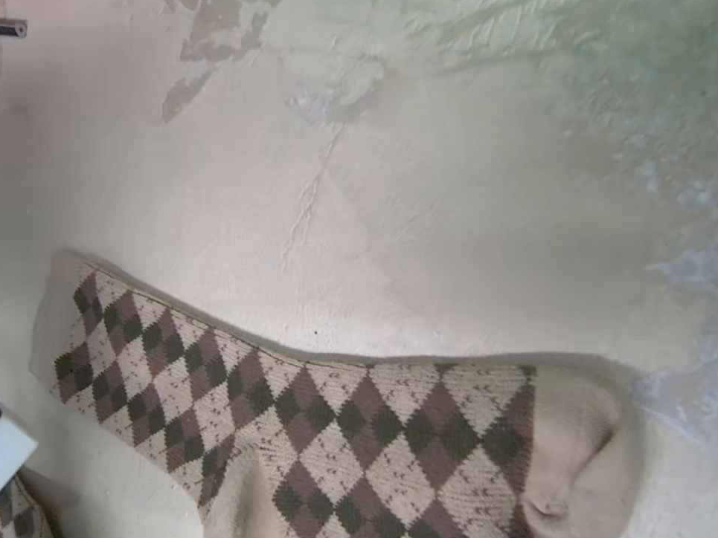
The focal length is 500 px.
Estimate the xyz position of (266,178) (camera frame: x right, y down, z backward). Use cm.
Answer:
(-4.3, -3.7, -23.2)

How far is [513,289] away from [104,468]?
23.6 centimetres

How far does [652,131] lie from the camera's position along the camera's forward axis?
0.173 metres

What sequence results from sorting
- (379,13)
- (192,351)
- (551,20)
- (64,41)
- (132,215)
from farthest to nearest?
(64,41) → (132,215) → (192,351) → (379,13) → (551,20)

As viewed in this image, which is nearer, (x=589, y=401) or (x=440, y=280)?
(x=589, y=401)

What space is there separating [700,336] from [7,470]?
27.2 centimetres

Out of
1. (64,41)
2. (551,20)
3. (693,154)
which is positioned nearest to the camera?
(693,154)

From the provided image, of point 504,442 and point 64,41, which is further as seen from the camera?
point 64,41

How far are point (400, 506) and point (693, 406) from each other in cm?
10.5

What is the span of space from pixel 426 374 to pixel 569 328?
0.175 feet

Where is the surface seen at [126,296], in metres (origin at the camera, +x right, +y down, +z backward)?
(-0.123, 0.014, -0.257)

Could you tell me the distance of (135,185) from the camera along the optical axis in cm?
26.6

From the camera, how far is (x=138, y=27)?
10.68 inches

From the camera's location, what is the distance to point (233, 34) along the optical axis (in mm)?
245

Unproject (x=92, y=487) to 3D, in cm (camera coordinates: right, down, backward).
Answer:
(-15.3, 11.7, -26.8)

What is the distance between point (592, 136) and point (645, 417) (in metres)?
0.089

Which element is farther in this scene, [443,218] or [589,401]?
[443,218]

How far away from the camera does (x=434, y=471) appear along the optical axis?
18.9 cm

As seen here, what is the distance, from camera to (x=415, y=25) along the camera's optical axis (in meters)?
0.209

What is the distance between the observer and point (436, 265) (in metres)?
0.198

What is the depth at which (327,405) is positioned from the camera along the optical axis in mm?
212

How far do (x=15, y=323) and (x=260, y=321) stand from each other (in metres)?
0.187

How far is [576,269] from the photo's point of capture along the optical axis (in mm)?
179
